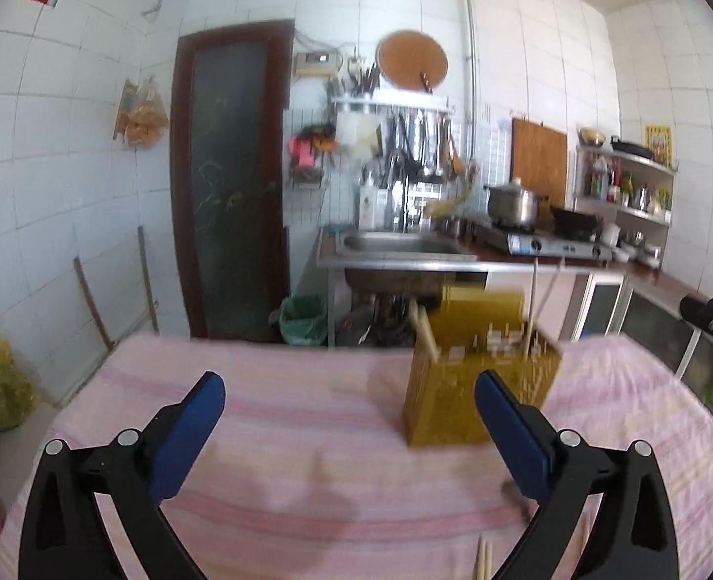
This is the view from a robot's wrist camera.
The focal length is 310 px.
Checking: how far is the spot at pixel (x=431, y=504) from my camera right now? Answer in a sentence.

The distance from the camera to the spot at pixel (x=431, y=504) is 0.234 meters.

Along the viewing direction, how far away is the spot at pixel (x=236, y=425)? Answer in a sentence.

In camera coordinates, the spot at pixel (x=236, y=425) has a depth of 0.313 meters.

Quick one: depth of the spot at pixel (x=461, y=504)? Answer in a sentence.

The distance from the camera to the spot at pixel (x=461, y=504) comes out to 0.230 meters.

